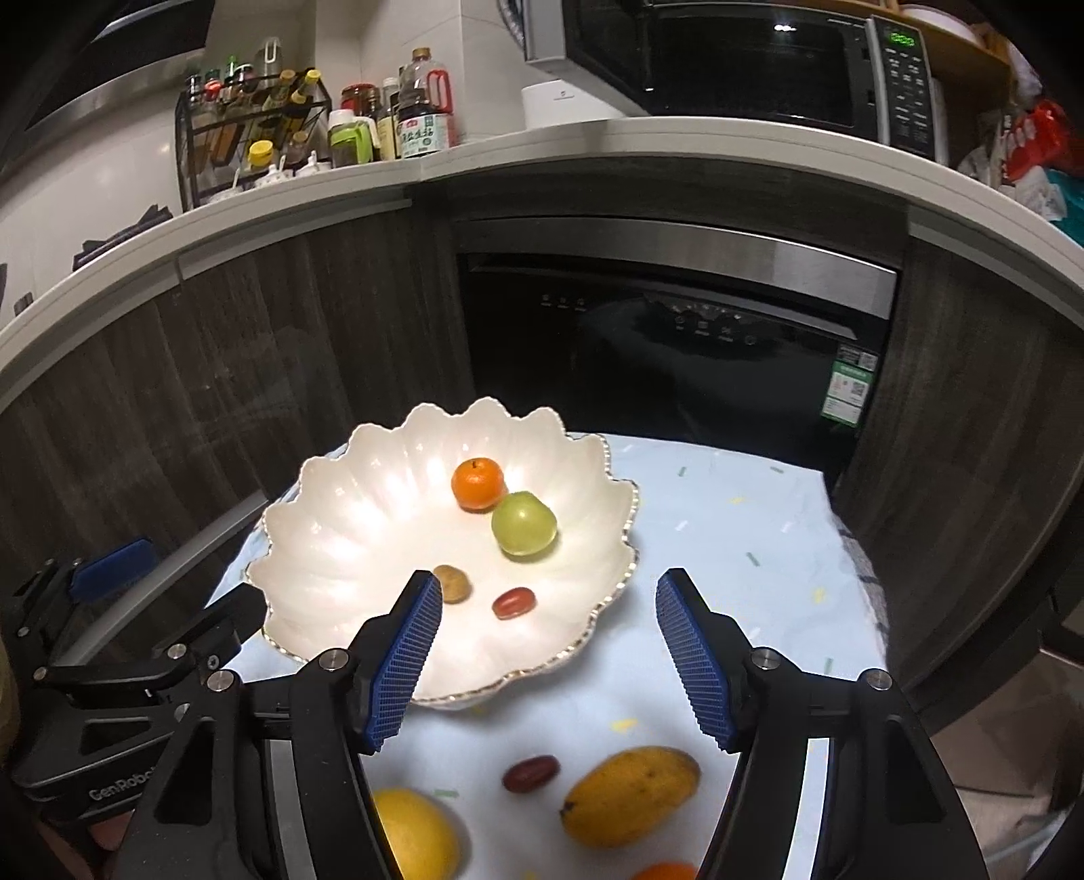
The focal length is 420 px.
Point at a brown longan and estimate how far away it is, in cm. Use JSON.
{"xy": [452, 583], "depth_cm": 27.6}
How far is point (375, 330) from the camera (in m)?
0.566
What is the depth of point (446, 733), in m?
0.212
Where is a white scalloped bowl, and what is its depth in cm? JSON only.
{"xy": [325, 529], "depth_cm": 31.7}
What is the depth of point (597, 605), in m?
0.220
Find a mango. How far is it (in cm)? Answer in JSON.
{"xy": [629, 796], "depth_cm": 15.2}
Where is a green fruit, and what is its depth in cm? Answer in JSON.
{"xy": [523, 523], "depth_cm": 28.8}
